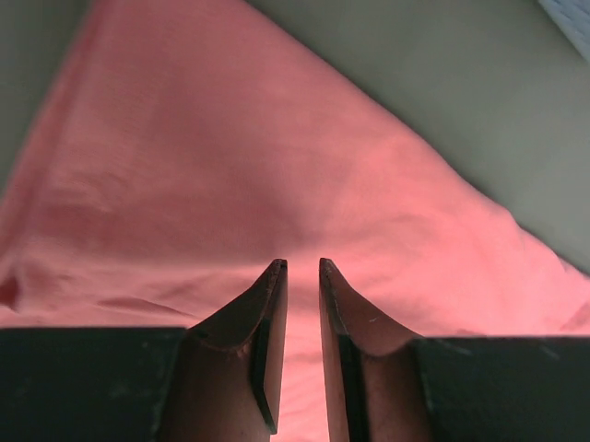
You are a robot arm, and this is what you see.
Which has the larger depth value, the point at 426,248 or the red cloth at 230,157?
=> point at 426,248
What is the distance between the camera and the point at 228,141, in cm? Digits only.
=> 13.1
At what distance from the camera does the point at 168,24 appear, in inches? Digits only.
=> 4.1
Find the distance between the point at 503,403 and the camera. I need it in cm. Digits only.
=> 3.0
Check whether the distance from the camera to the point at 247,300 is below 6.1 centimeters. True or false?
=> False.
